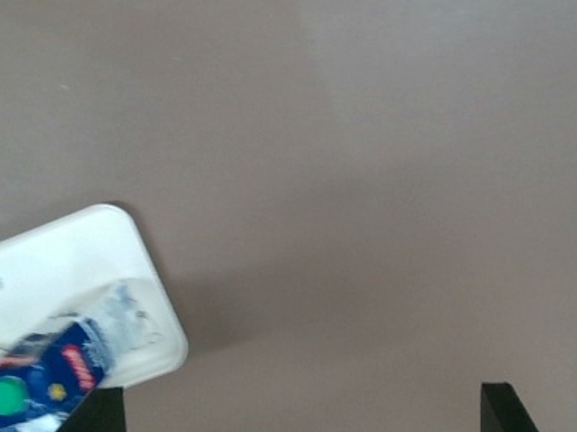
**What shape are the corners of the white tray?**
Rounded

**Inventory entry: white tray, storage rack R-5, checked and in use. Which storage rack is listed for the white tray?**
The white tray is listed under storage rack R-5.

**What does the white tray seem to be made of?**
It seems to be made of plastic.

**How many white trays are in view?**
There is one white tray in view.

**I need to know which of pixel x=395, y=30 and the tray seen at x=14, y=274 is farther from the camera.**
The tray seen at x=14, y=274

